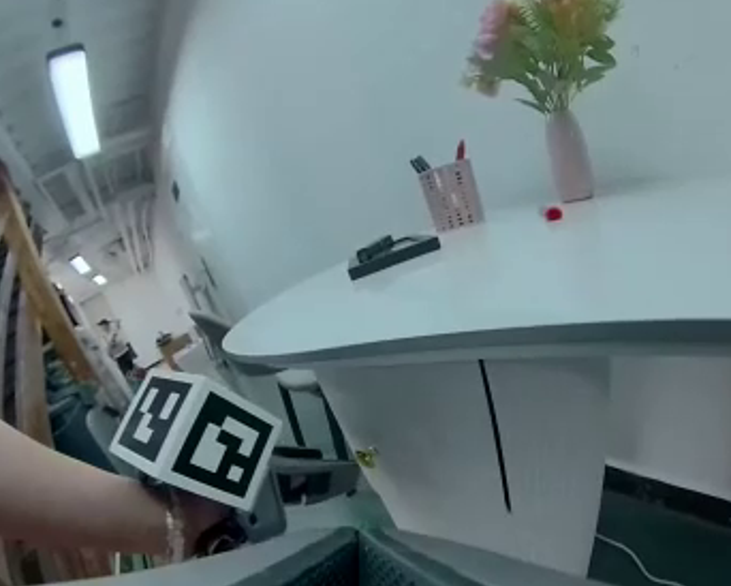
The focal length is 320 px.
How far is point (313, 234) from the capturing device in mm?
1363

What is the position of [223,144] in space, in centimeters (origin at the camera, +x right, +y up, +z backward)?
(-76.3, 84.1, -167.6)

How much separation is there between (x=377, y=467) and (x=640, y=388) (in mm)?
605

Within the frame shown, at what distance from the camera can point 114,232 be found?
3.659 meters

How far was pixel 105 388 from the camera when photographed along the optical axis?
1845 mm

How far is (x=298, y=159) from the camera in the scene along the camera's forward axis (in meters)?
1.224

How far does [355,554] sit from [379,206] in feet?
3.247

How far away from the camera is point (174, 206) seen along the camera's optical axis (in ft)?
10.391

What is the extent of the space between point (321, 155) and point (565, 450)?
3.635 ft

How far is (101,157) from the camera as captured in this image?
245.9 cm

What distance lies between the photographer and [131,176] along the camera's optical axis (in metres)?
3.288

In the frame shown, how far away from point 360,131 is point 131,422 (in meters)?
0.961

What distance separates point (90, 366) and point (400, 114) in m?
2.364

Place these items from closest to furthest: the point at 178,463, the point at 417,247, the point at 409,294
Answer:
the point at 178,463 → the point at 409,294 → the point at 417,247

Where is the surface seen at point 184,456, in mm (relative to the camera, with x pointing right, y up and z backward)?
(-98, -84, -144)

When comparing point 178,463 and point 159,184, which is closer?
point 178,463

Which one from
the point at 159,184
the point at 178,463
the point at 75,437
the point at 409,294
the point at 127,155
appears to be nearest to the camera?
the point at 178,463

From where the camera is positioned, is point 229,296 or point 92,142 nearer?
point 92,142

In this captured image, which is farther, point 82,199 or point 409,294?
point 82,199

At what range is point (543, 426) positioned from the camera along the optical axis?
0.271 metres

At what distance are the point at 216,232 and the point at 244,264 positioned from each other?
1.465 ft

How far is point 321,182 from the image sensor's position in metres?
1.174

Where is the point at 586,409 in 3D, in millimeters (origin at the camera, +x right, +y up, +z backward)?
(233, -111, -284)
